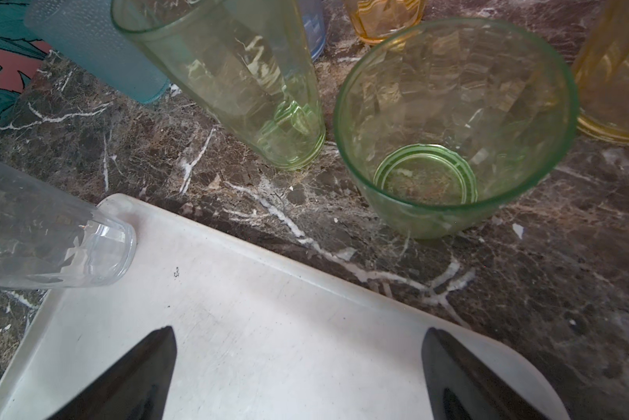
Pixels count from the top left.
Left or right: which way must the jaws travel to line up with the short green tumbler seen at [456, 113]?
right
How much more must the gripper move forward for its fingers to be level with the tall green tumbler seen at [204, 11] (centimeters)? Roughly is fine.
5 cm
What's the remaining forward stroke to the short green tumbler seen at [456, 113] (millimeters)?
91 mm
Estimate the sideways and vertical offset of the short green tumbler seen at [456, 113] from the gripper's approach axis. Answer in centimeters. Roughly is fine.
9 cm to the right, 6 cm up
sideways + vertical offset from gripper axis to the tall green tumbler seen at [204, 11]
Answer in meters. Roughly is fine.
0.03 m to the left, 0.10 m up
